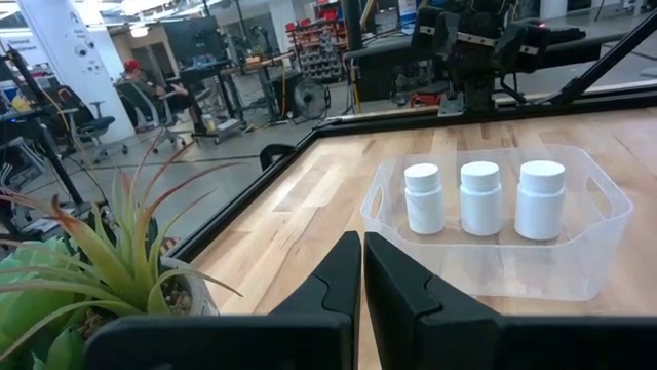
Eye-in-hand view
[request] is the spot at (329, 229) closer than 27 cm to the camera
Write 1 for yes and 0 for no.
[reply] 0
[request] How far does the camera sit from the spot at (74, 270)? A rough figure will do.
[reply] From where the picture was taken, the spot at (74, 270) is about 15 cm away.
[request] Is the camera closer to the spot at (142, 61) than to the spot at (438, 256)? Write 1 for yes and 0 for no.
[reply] 0
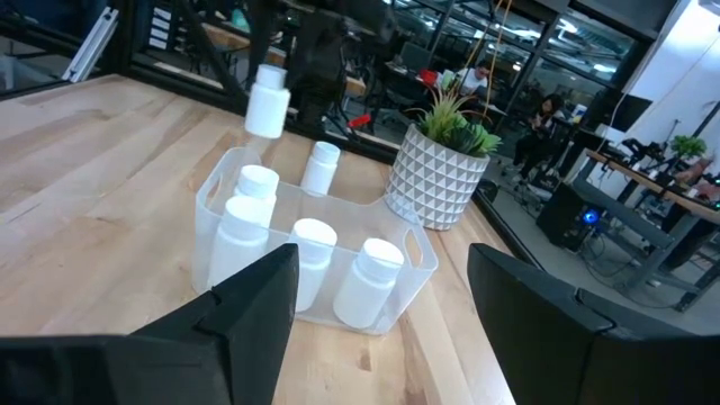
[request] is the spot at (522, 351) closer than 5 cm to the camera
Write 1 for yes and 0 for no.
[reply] 0
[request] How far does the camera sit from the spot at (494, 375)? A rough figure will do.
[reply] From where the picture was taken, the spot at (494, 375) is about 33 cm away.
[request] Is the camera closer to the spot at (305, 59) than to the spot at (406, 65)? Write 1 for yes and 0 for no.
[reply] 1
